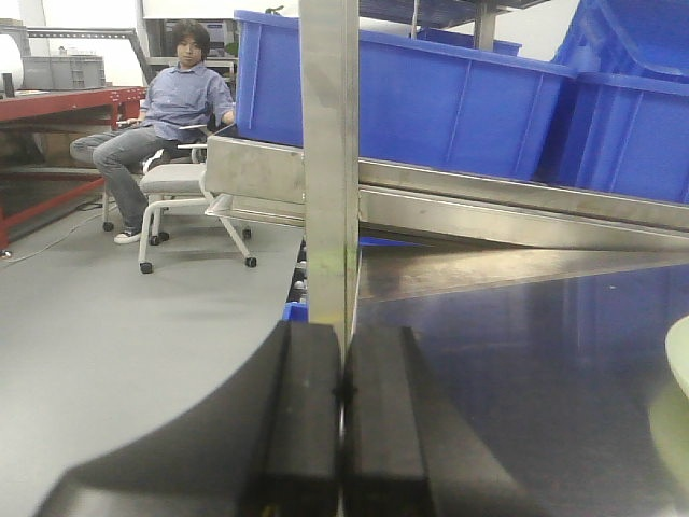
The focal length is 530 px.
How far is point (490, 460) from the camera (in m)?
0.073
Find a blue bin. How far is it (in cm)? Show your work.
Location: (628, 137)
Edge pixels: (620, 193), (638, 78)
Size in the image = sqrt((638 - 620)^2 + (193 - 78)^2) = 116 px
Actual size ≈ 14.4 cm
Depth = focal length * actual size / size in the image = 530 * 14.4 / 116 = 65.8 cm
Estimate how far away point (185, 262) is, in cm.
249.1
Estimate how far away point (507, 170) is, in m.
0.767
